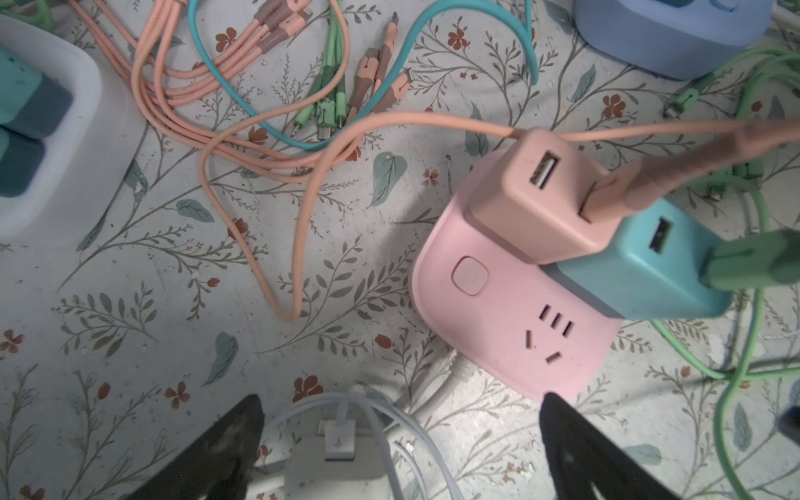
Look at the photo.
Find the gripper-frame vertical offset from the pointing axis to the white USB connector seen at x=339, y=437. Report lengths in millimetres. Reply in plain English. The up/down offset of the white USB connector seen at x=339, y=437 from the tool axis, in the gripper frame, is 41 millimetres down.
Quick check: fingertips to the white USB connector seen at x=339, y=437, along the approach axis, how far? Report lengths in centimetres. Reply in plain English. The approach depth from the fingertips to the white USB connector seen at x=339, y=437 is about 1.7 centimetres.
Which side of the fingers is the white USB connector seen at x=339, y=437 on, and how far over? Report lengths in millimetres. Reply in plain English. The TCP must translate sideways to align with the white USB connector seen at x=339, y=437, by 27 millimetres to the left.
